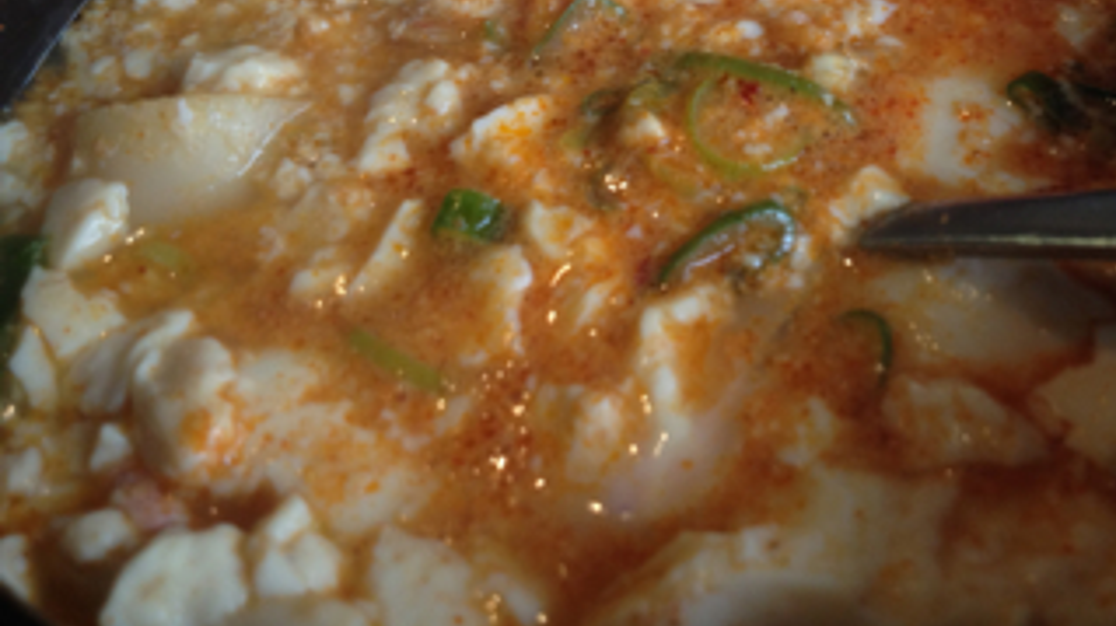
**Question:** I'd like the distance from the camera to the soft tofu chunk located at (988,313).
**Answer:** Around 17.2cm.

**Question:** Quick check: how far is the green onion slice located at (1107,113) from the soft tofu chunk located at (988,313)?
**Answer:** approx 2.8cm

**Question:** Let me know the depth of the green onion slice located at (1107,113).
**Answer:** Somewhere near 18.9cm.

